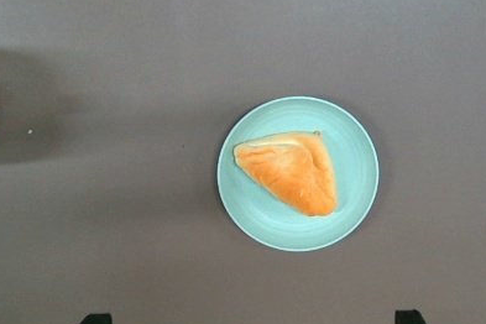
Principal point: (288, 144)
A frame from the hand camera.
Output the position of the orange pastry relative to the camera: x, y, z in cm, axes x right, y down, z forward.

[0.1, 2.5, 56.8]

